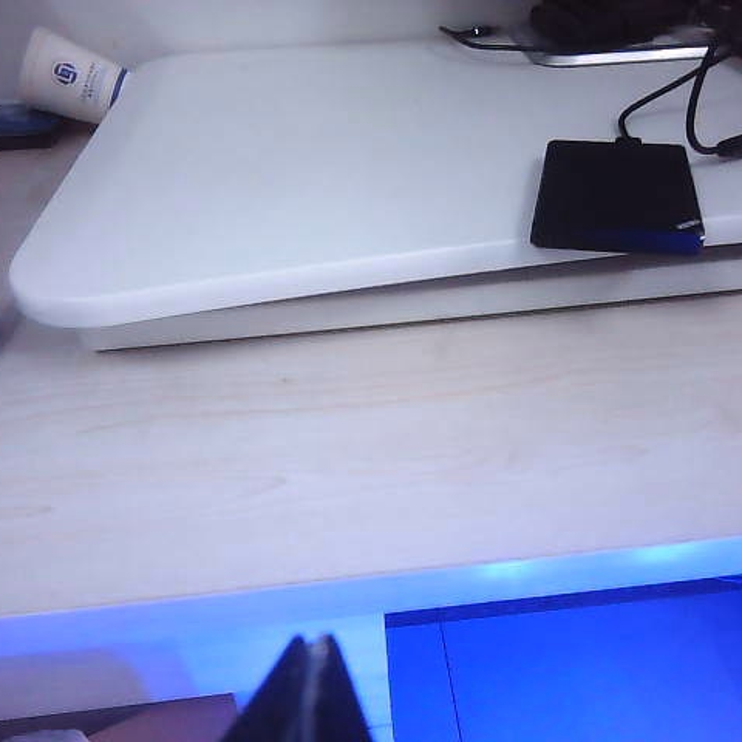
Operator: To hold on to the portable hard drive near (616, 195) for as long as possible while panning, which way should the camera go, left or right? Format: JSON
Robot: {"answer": "right"}
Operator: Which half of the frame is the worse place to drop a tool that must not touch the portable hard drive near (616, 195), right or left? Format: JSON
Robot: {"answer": "right"}
